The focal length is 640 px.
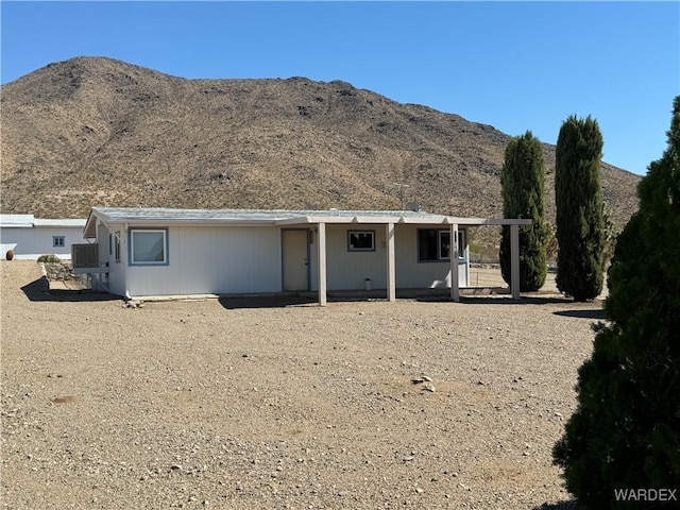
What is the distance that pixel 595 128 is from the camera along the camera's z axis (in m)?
17.0

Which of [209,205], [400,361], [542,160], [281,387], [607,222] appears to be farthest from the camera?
[209,205]

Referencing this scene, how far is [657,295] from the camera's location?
9.59ft

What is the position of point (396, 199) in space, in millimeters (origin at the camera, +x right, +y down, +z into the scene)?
(5155, -5058, 57688)

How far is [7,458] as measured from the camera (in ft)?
16.0

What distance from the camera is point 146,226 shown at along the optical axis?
650 inches

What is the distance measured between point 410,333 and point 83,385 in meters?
5.55

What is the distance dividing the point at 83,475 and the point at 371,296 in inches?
535

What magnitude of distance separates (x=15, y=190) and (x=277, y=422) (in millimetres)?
52837

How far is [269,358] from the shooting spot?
8.68m

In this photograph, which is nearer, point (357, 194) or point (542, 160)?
point (542, 160)

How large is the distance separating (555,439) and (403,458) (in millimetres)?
1388

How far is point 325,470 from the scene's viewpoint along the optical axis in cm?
461

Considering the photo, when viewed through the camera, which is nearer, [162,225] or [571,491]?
[571,491]

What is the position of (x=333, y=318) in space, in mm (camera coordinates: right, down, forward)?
(-143, 1307, 13148)

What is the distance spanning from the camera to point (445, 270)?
20141mm

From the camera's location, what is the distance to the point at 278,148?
6419 cm

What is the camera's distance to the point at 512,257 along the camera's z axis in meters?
18.2

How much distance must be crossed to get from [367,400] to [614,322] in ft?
12.4

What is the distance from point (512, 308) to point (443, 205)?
40.8 metres

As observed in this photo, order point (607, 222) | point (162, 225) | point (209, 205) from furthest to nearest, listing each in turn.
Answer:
point (209, 205)
point (607, 222)
point (162, 225)

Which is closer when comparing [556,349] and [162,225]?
[556,349]

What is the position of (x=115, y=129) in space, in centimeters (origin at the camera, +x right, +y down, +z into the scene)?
(-2605, -1460, 7375)
